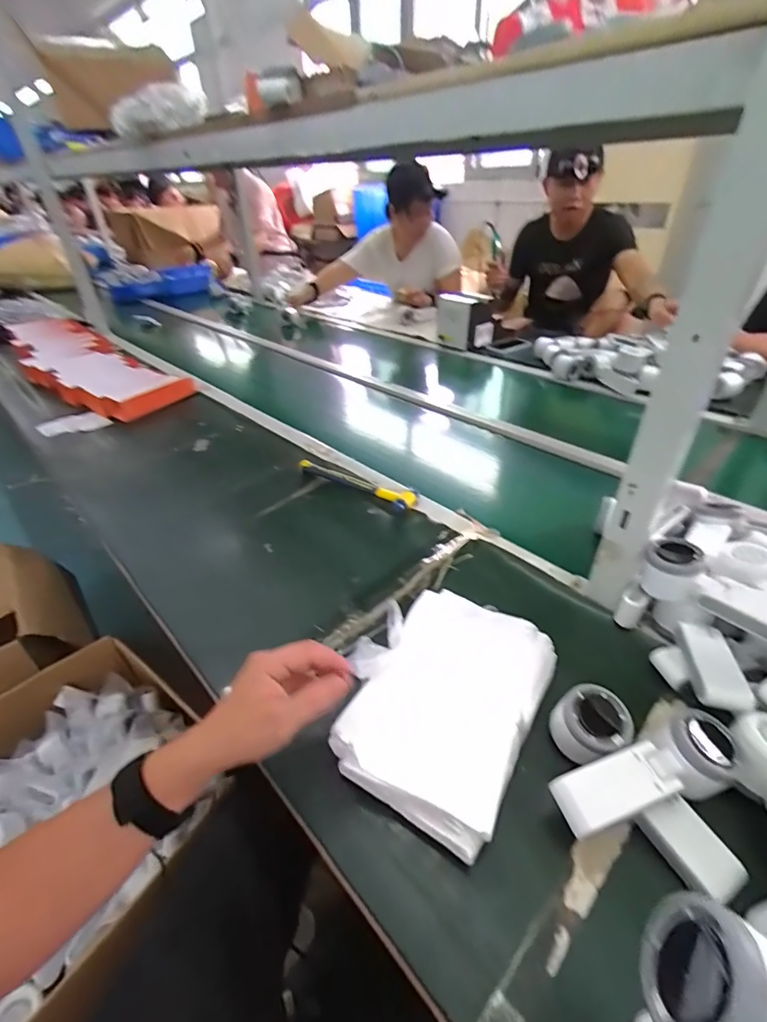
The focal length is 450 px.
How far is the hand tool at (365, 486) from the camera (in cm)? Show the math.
Edge pixels: (301, 470), (416, 505)
True size across the view ≈ 21.8 cm
Size in pixels = √((416 − 301)² + (505 − 470)²) = 120 px
Distance from the camera = focal length × true size / size in pixels = 450 × 21.8 / 120 = 81.8 cm
